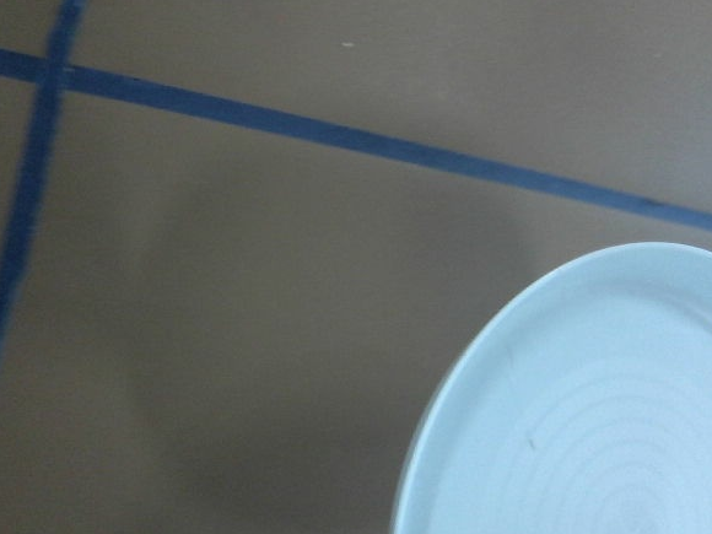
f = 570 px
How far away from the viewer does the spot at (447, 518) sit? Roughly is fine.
Maybe 17 cm.
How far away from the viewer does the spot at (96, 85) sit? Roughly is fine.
Maybe 22 cm.
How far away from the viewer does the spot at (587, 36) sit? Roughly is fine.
Maybe 30 cm.
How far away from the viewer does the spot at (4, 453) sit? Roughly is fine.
Maybe 20 cm.
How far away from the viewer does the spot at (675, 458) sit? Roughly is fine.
Maybe 20 cm.
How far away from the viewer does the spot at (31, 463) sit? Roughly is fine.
Maybe 21 cm.
